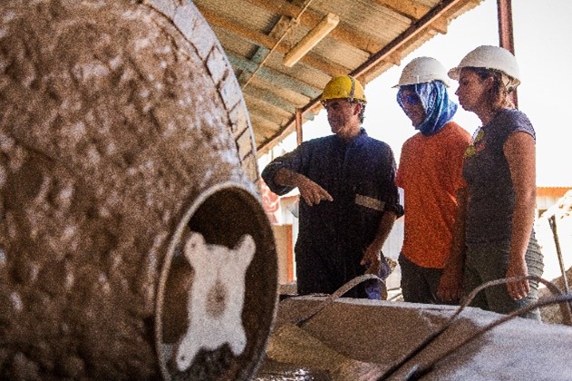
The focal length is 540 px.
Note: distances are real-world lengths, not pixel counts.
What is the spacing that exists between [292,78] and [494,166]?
21.5 ft

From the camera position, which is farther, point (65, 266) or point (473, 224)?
point (473, 224)

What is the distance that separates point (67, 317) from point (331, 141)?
239cm

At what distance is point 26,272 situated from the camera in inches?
31.2

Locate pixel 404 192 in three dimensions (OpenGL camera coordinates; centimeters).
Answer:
(62, -1, -283)

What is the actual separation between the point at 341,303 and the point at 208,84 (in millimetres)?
1137

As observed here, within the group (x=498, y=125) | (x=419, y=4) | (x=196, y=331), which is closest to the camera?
(x=196, y=331)

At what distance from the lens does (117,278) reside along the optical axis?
832 mm

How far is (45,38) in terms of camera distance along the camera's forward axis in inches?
34.3

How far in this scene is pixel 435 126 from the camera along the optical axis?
278cm

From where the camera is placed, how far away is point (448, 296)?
7.96ft

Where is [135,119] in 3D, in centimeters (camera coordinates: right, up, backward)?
(-25, 12, -91)

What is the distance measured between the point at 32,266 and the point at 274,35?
668 centimetres

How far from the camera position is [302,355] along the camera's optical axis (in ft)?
5.98

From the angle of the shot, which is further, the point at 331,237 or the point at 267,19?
the point at 267,19

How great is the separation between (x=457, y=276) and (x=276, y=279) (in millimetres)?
1606

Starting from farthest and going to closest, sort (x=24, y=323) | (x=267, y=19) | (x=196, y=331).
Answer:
(x=267, y=19) → (x=196, y=331) → (x=24, y=323)

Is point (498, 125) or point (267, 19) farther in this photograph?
point (267, 19)

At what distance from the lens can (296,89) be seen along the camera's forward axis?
28.4 feet

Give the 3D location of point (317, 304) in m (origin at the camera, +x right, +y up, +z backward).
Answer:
(0.12, -0.44, -2.09)

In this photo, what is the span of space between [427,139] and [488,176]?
2.02 ft

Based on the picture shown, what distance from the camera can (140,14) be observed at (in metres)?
1.01

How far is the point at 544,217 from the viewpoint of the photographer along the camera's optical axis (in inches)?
181
